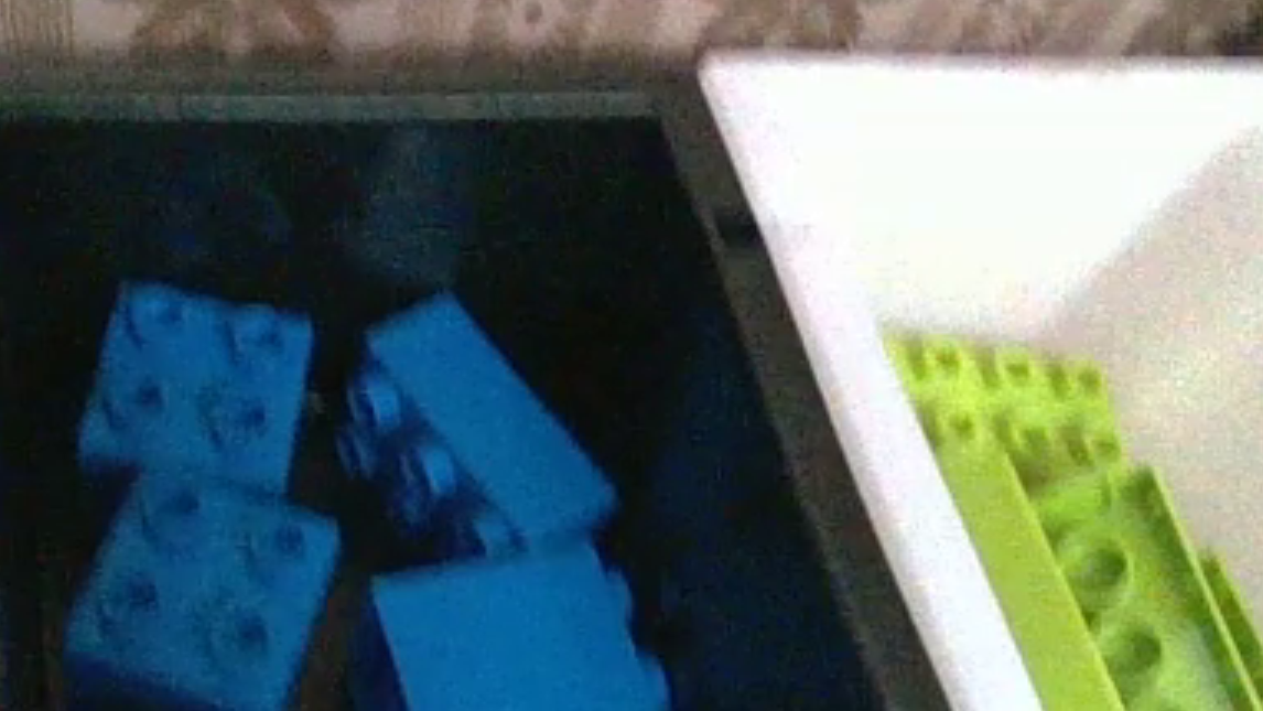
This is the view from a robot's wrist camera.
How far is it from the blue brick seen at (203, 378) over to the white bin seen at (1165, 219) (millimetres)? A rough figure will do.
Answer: Approx. 189 mm
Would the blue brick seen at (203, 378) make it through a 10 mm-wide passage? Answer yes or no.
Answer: No
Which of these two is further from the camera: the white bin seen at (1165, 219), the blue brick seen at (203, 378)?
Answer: The white bin
